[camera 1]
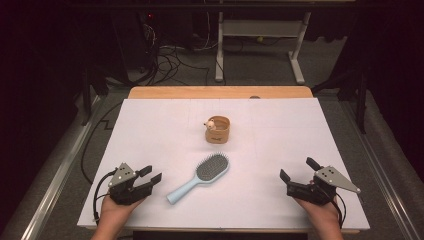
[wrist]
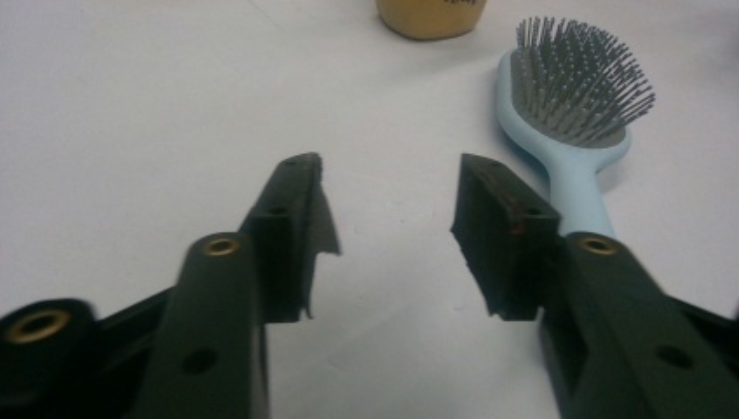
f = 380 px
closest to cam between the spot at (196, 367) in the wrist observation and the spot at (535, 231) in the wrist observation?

spot at (196, 367) in the wrist observation

